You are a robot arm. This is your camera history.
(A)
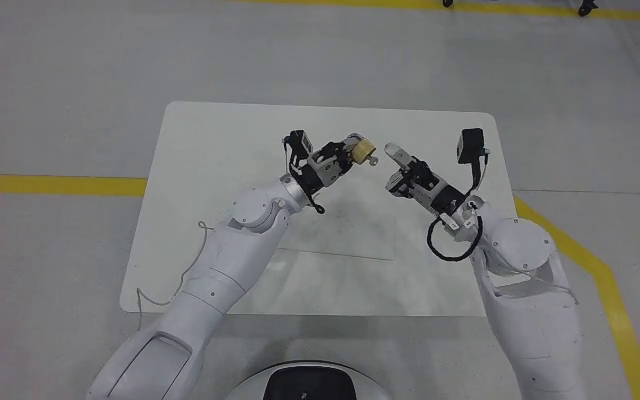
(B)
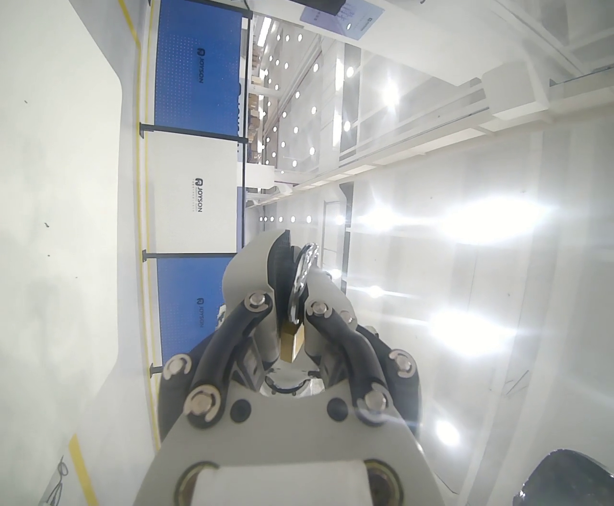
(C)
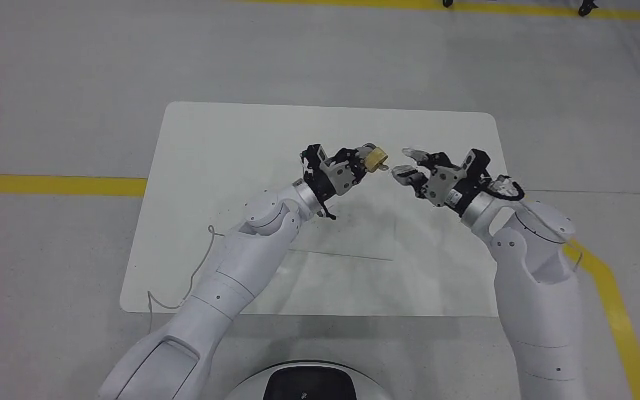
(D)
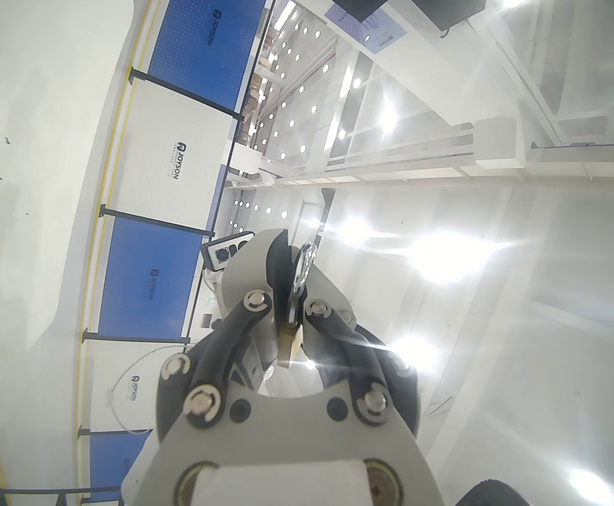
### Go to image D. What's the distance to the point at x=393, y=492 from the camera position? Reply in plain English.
About 0.05 m.

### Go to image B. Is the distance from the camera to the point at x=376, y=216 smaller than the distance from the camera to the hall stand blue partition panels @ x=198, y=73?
Nope.

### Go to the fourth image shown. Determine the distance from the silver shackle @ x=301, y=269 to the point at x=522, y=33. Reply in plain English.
It comes to 5.27 m.

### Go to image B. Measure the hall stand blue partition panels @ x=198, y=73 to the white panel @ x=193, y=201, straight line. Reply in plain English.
It comes to 1.44 m.

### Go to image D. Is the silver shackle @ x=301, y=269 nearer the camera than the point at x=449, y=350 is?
Yep.

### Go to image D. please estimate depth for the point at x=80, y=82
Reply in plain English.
0.29 m, roughly.

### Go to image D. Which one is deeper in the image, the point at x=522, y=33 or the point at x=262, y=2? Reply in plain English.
That would be the point at x=522, y=33.

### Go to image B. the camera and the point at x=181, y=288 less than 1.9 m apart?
Nope.

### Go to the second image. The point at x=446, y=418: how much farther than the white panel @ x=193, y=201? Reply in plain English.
0.92 m more distance.

